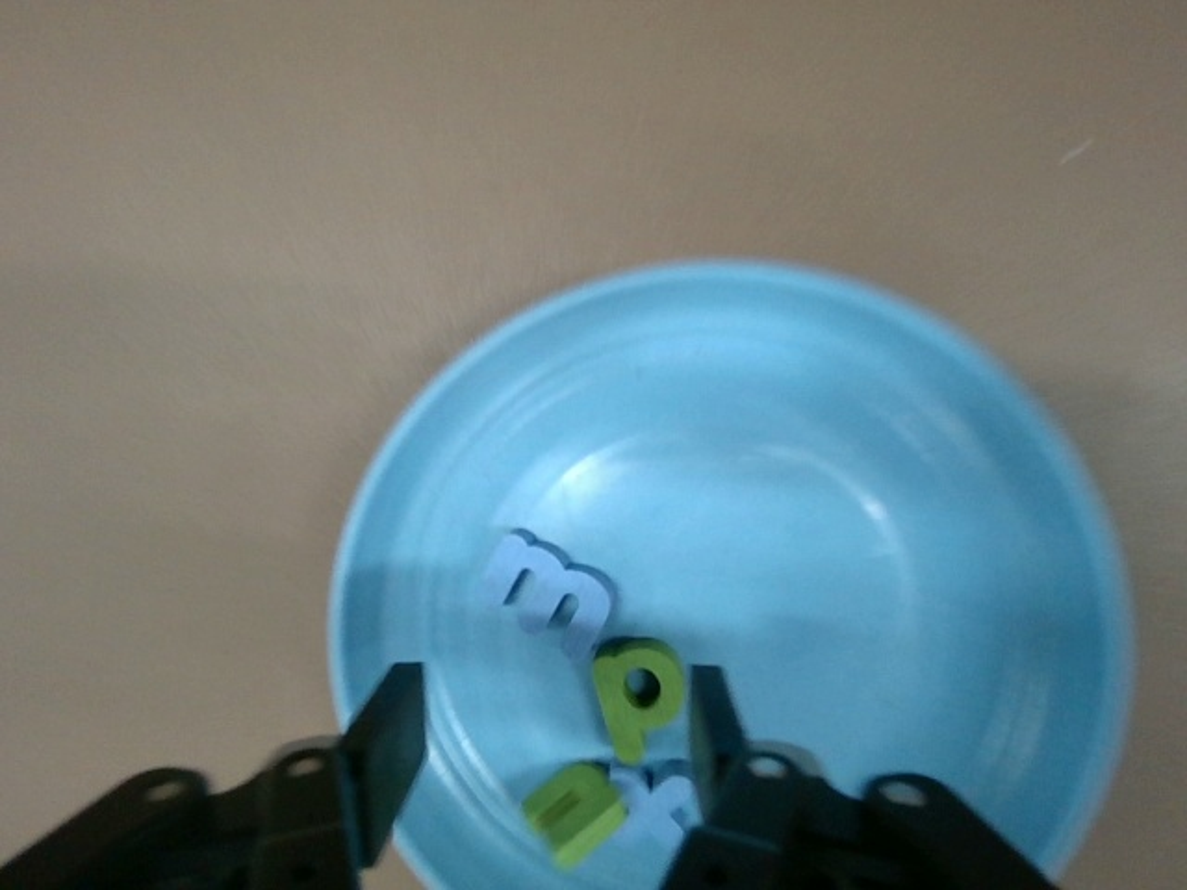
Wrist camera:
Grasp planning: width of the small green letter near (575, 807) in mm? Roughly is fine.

about 23 mm

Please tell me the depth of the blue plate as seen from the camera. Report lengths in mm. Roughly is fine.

about 198 mm

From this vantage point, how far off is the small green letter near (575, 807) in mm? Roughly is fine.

about 201 mm

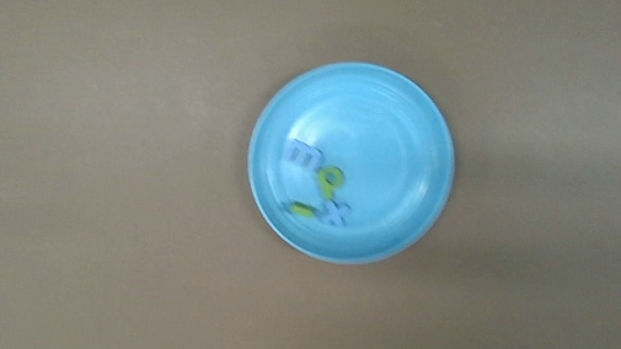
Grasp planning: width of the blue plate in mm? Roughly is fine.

about 200 mm

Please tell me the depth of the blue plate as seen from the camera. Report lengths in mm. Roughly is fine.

about 492 mm

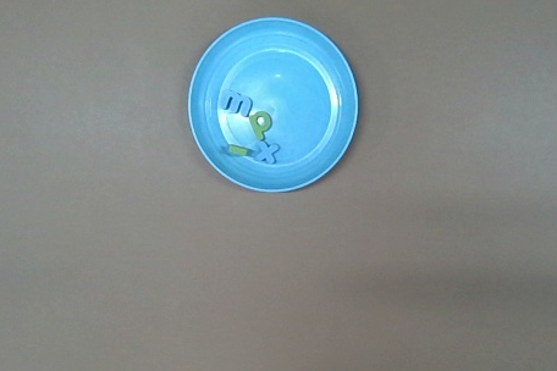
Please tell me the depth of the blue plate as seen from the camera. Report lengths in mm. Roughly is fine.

about 568 mm

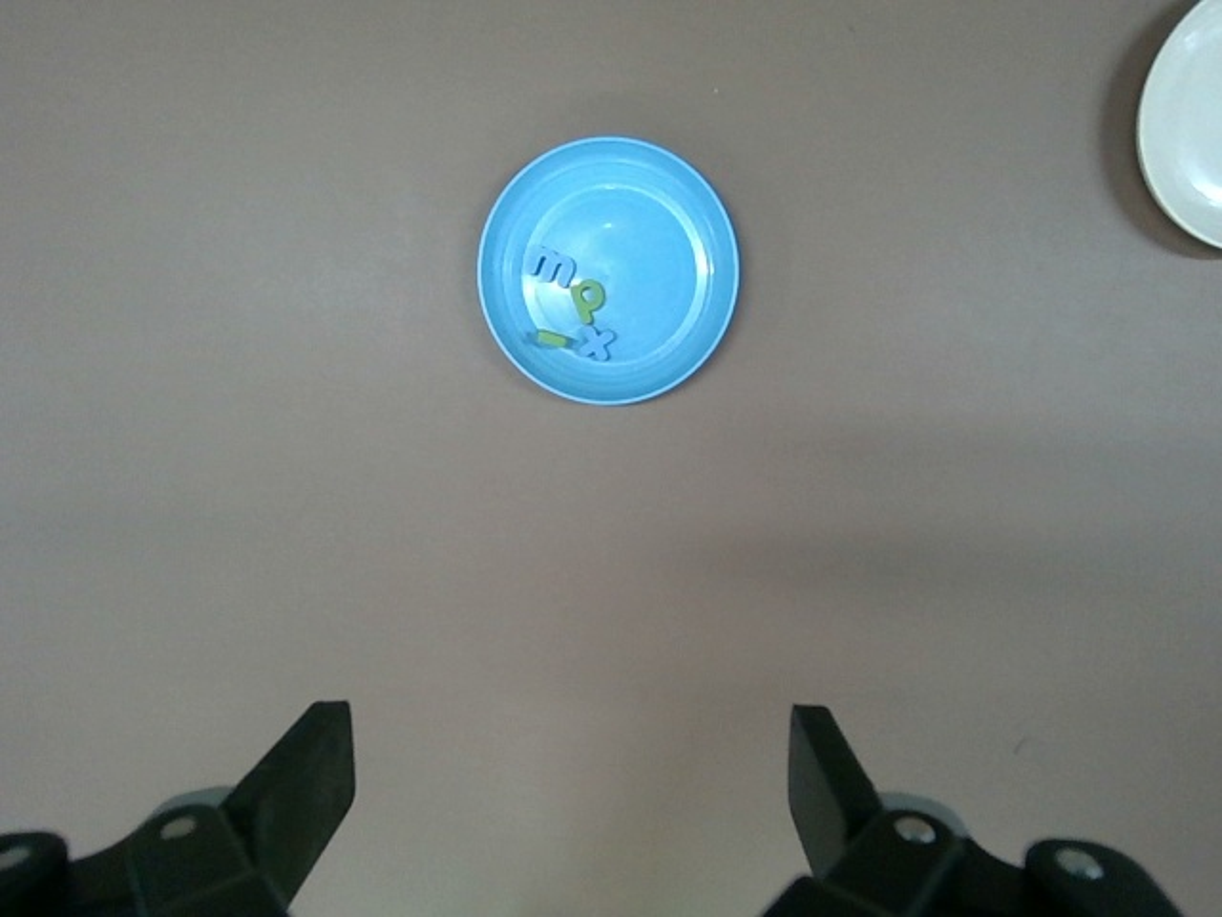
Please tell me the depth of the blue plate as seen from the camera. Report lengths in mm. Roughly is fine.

about 578 mm

